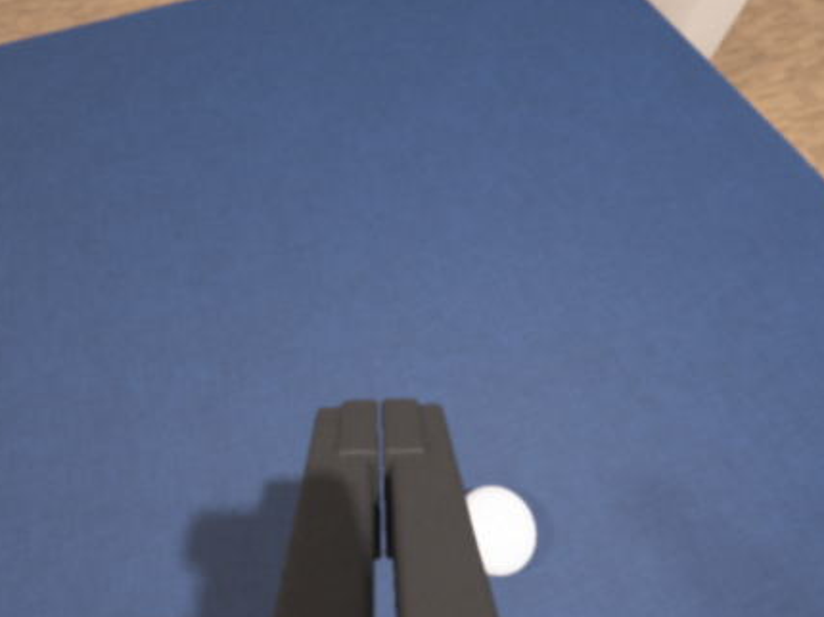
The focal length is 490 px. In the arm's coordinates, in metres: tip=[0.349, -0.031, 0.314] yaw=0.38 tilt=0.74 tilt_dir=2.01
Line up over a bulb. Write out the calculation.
Bulb: at (501, 529)
Spot straight below the gripper: (402, 505)
Gap right in the image ≈ 0.064 m
Gap up in the image ≈ -0.019 m
Image right, in the arm's axes = (cos(yaw), sin(yaw)) = (cos(0.38), sin(0.38)) = (0.929, 0.371)
Image up, in the arm's axes = (-sin(yaw), cos(yaw)) = (-0.371, 0.929)
Move = gap right × image right + gap up × image up = 0.064 × (0.929, 0.371) + (-0.019) × (-0.371, 0.929) = (0.067, 0.006) m
Target = tip + move = (0.349, -0.031) + (0.067, 0.006) = (0.416, -0.025) m
Length of the move = √(0.067² + 0.006²) = 0.067 m
Lined up before the move (within 0.02 m)? 0.067 ≥ 0.02, so no
